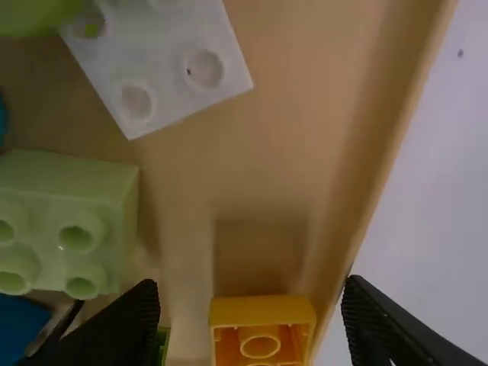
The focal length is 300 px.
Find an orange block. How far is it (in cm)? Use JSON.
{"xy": [261, 312], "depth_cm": 8.8}
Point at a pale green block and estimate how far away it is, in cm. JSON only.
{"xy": [64, 222], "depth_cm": 6.5}
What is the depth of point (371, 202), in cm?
8.7
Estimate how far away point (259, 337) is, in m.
0.096
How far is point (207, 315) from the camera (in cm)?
11.7
